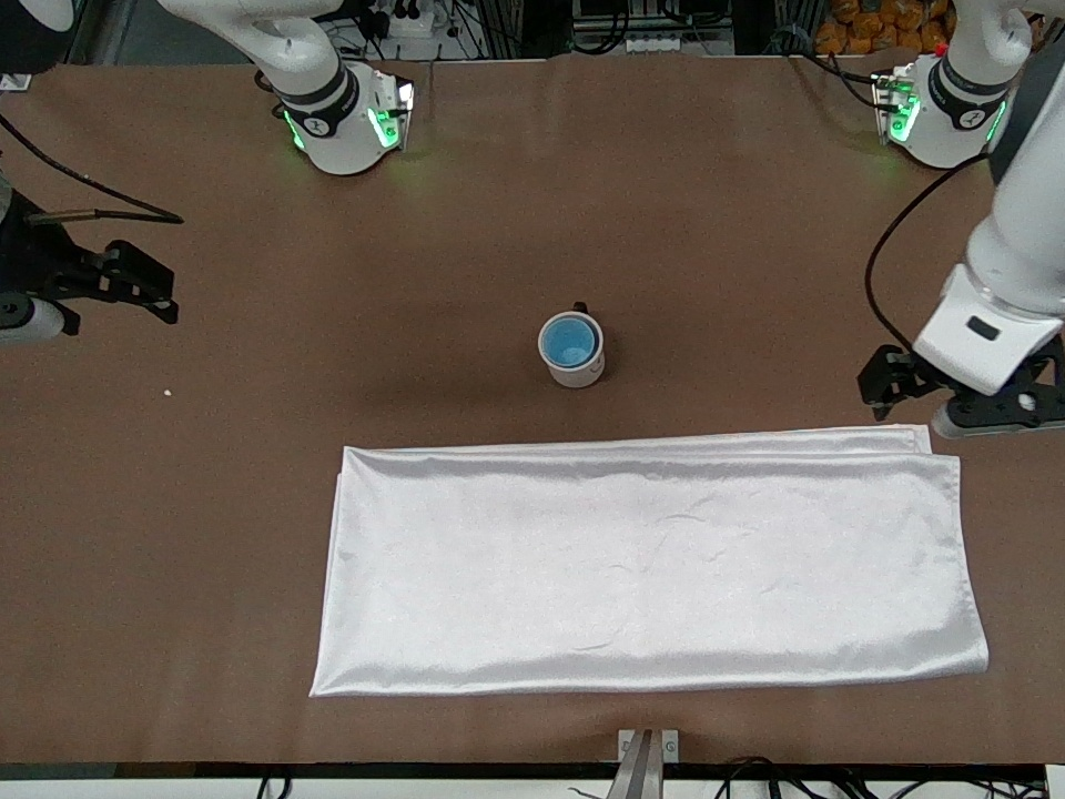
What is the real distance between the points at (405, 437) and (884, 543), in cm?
72.4
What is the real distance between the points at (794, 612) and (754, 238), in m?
0.60
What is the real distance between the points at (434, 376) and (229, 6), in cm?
55.7
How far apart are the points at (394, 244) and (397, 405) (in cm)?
29.0
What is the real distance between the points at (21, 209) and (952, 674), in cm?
107.3
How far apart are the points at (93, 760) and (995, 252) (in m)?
1.22
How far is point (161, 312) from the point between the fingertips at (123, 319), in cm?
5.5
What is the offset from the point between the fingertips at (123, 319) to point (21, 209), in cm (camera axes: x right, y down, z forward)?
3.1, -6.3, -14.8
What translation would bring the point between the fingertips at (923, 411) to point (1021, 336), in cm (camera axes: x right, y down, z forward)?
-1.7, -5.2, -20.9
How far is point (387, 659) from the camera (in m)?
1.00
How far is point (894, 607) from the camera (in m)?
1.01
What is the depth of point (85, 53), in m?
2.41
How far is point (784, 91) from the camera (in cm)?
132.5
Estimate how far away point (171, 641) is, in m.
1.02
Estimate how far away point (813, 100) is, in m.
1.31
